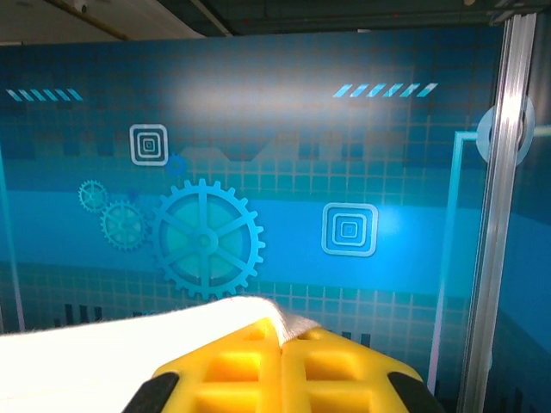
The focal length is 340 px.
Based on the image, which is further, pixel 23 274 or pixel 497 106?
pixel 23 274

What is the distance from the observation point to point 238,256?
773 mm

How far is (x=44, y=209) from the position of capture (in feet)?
2.733

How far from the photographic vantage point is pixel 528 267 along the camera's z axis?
563 mm

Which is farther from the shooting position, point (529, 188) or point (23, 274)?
point (23, 274)

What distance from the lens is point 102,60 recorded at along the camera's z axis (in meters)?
0.738

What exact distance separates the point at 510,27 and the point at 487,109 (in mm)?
138

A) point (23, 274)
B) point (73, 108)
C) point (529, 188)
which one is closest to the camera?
point (529, 188)

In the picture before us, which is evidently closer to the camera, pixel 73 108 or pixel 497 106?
pixel 497 106

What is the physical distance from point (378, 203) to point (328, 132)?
180mm

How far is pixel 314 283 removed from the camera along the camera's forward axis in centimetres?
75.3

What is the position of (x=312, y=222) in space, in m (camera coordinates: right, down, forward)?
(0.076, 0.027, 0.730)

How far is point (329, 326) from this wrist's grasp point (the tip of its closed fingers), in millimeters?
721

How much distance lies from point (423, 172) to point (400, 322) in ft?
1.076

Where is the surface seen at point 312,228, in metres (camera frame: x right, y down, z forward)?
(0.076, 0.040, 0.732)

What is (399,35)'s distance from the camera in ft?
2.080

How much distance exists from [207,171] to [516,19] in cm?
63.9

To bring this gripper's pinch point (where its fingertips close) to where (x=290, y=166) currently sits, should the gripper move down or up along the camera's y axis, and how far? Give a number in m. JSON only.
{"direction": "up", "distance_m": 0.127}

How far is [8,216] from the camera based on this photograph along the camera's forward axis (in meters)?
0.852

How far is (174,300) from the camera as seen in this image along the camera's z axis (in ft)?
2.692

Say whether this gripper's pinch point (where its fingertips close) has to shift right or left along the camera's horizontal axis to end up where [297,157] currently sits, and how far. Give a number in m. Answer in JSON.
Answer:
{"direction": "right", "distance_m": 0.042}

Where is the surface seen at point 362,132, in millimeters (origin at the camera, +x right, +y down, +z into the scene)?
(172, -157, 679)

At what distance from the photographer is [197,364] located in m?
0.067

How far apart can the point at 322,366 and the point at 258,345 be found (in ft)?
0.047

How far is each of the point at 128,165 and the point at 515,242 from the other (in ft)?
2.653

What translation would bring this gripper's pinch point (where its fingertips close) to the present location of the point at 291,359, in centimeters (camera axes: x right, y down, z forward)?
(0.2, -0.4, -2.5)

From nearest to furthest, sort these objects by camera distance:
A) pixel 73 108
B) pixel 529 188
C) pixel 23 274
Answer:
pixel 529 188, pixel 73 108, pixel 23 274
